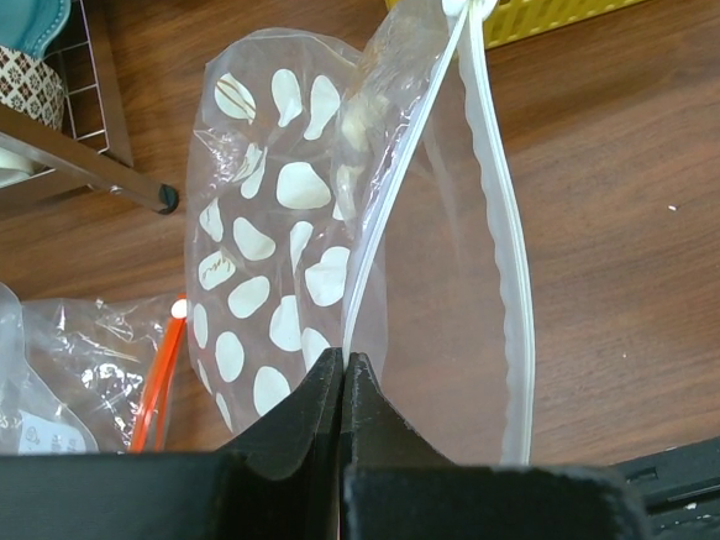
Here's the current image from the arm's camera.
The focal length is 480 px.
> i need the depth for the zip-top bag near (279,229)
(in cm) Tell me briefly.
Maybe 30.1 centimetres.
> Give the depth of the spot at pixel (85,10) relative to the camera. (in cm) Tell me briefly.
Close to 33.8 centimetres.
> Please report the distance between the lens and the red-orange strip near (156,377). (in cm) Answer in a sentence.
It's about 33.4 centimetres away.
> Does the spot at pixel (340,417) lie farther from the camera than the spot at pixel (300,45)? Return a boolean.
false
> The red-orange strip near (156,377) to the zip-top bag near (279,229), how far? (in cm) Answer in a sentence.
They're about 13.9 centimetres apart.
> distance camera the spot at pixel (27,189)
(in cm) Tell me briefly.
32.6 centimetres, roughly.
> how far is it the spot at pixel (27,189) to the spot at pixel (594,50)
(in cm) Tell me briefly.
Somewhere around 41.2 centimetres.
